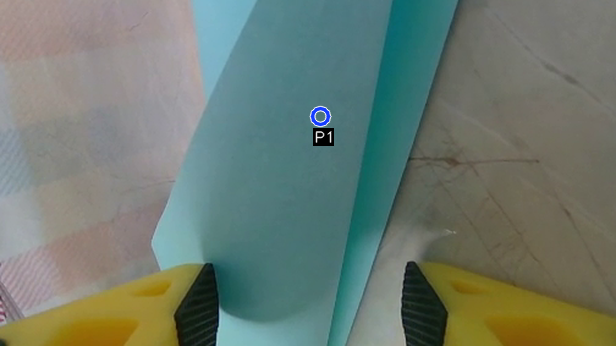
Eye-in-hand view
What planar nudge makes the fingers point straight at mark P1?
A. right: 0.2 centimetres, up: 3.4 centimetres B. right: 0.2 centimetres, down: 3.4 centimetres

A.

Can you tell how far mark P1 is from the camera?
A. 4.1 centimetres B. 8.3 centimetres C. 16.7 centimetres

B.

